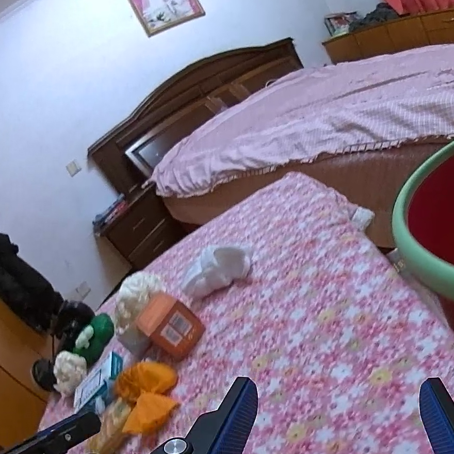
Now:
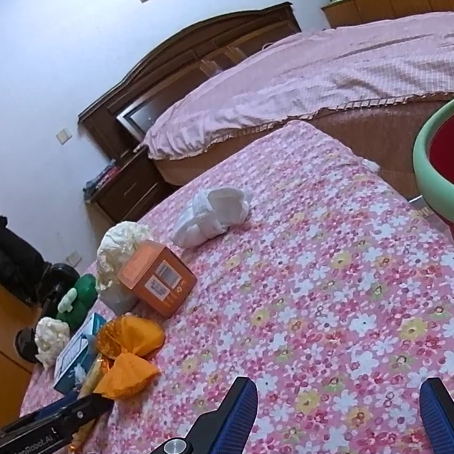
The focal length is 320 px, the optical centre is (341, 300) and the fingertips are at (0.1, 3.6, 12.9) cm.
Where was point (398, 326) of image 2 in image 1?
[369, 374]
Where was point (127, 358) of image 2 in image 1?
[148, 397]
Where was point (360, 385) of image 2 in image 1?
[337, 421]
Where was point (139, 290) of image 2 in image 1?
[155, 337]
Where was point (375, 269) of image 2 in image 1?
[353, 324]
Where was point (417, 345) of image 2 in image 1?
[383, 390]
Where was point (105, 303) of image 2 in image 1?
[122, 343]
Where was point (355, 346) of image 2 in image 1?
[334, 390]
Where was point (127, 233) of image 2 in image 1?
[142, 284]
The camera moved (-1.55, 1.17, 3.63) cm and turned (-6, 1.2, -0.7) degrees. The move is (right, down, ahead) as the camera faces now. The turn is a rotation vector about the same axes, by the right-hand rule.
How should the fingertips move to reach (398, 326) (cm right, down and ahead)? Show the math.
Same point in image 1: (369, 374)
Lens distortion: small
Corrected for the turn = (369, 374) rotated by (6, -1.2, 0.7) degrees = (361, 340)
Parallax in x = 361 - 398 = -37 px
Pixels from centre = 361 - 341 = 20 px
Depth = (focal length * move right - pixels from centre * move ahead) / parallax = (320 * (-1.55) - 20 * 3.63) / (-37) = (-496 - 72.6) / (-37) = -568.6 / (-37) = 15.4 cm
Right of the camera = (x - centre x) * depth / focal length = (398 - 341) * 15.4 / 320 = 2.7 cm
Down from the camera = (y - centre y) * depth / focal length = (326 - 300) * 15.4 / 320 = 1.3 cm
From the fingertips = (right, down, depth) - fingertips = (2.7, 1.3, 15.4) - (0.1, 3.6, 12.9) = (2.6, -2.3, 2.5) cm
Between the fingers? no
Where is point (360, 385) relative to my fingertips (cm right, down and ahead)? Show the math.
Same point in image 1: (337, 421)
Lens distortion: small
Corrected for the turn = (337, 421) rotated by (6, -1.2, 0.7) degrees = (329, 384)
Parallax in x = 329 - 360 = -31 px
Pixels from centre = 329 - 341 = -12 px
Depth = (focal length * move right - pixels from centre * move ahead) / parallax = (320 * (-1.55) - (-12) * 3.63) / (-31) = (-496 - (-43.56)) / (-31) = -452.44 / (-31) = 14.6 cm
Right of the camera = (x - centre x) * depth / focal length = (360 - 341) * 14.6 / 320 = 0.9 cm
Down from the camera = (y - centre y) * depth / focal length = (385 - 300) * 14.6 / 320 = 3.9 cm
From the fingertips = (right, down, depth) - fingertips = (0.9, 3.9, 14.6) - (0.1, 3.6, 12.9) = (0.8, 0.3, 1.7) cm
Between the fingers? no
